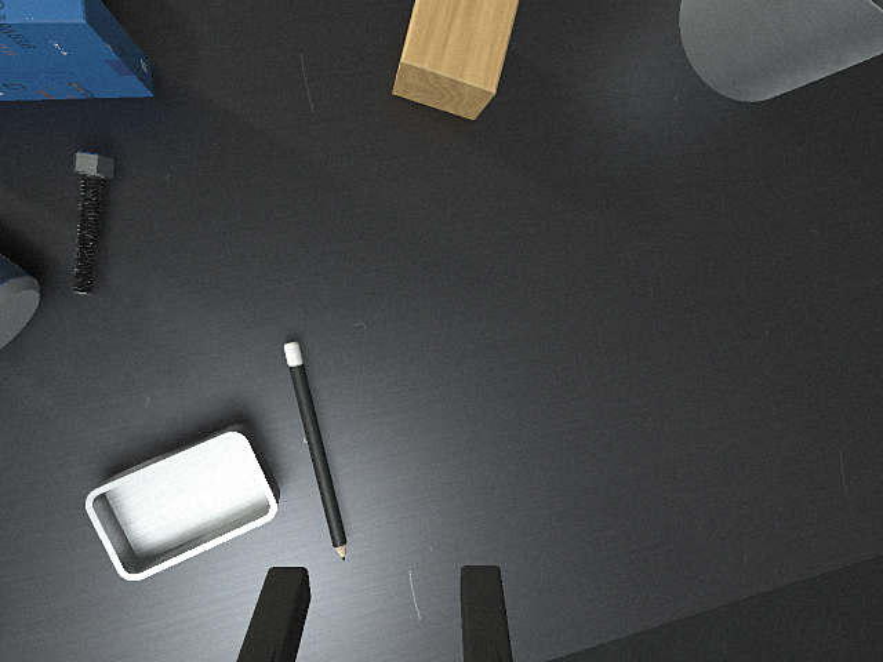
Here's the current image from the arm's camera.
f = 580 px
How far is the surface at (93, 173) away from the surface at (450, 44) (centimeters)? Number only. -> 17.9
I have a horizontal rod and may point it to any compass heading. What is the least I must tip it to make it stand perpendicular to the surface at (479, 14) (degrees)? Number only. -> 90
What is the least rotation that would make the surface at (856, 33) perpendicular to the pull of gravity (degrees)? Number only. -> 89
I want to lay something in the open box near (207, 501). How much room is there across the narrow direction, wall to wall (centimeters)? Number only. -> 4.4
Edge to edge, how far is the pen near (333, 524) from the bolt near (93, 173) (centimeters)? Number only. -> 9.4
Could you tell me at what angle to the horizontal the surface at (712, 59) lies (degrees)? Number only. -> 88
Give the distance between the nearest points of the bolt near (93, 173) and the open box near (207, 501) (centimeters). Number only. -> 8.7
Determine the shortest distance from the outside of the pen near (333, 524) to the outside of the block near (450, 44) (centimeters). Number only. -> 14.2
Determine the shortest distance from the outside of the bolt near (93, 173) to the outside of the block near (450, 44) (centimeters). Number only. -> 14.2
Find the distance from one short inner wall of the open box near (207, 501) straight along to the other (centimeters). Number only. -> 7.5
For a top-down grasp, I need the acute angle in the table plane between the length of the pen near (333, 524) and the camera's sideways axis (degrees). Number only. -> 78
